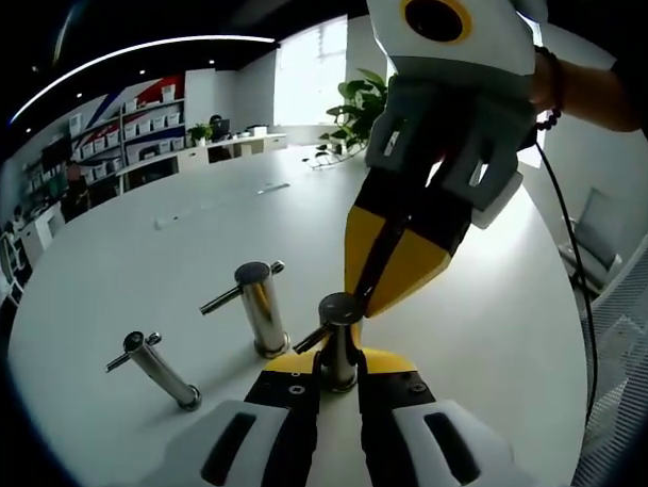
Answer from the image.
[INFO] the surface at (x=215, y=252) depth (cm): 24.8
[INFO] nearest pick (the white tabletop at (x=491, y=312), the surface at (x=236, y=222)): white tabletop at (x=491, y=312)
[INFO] the surface at (x=425, y=362) depth from viewpoint (cm): 12.7
